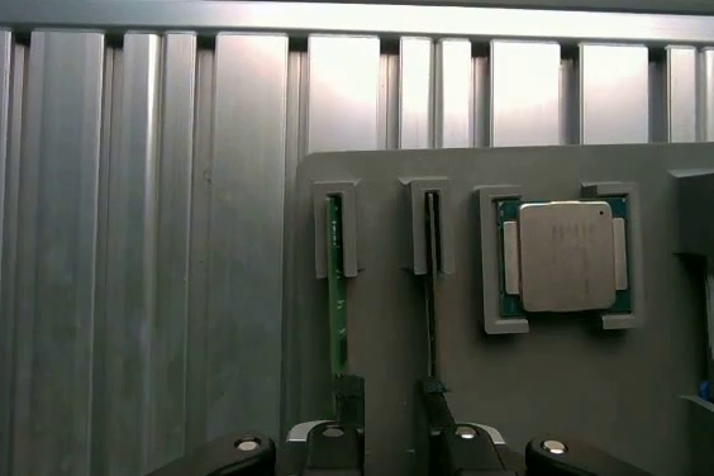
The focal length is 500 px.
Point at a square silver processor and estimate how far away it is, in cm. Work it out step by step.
Location: (566, 236)
Edges: (567, 201), (567, 310)
Span in the image = 310 − 201 = 109 px
Actual span ≈ 4.2 cm
Distance from the camera = focal length × actual span ÷ span in the image = 500 × 4.2 ÷ 109 = 19.3 cm
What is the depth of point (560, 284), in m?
0.193
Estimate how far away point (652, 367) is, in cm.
20.7
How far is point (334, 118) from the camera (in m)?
0.218
